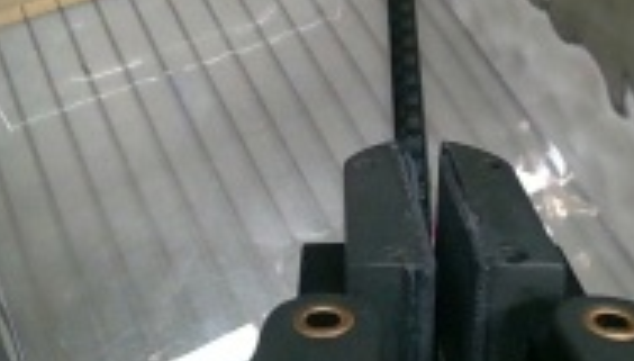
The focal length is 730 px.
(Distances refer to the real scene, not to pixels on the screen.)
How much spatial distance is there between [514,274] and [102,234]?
141 millimetres

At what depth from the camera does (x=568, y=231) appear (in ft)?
0.637

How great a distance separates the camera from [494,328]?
75 millimetres

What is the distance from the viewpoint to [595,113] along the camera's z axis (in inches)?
7.24

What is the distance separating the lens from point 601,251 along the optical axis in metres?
0.192

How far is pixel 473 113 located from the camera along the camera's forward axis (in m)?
0.212

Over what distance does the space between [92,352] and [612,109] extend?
0.458 feet

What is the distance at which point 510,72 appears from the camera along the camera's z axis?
0.212 metres

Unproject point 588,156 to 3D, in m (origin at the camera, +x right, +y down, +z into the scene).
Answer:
(0.073, -0.006, 0.194)

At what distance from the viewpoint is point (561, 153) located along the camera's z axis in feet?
0.667

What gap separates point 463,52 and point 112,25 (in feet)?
0.350

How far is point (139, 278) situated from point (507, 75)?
11.8cm

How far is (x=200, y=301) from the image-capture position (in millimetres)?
185

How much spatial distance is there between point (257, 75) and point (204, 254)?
0.057 meters

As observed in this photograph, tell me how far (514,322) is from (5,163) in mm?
165

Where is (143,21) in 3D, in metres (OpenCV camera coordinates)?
(-0.052, -0.048, 0.224)

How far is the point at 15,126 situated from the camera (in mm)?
207

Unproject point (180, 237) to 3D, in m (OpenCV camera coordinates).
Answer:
(-0.035, 0.015, 0.193)
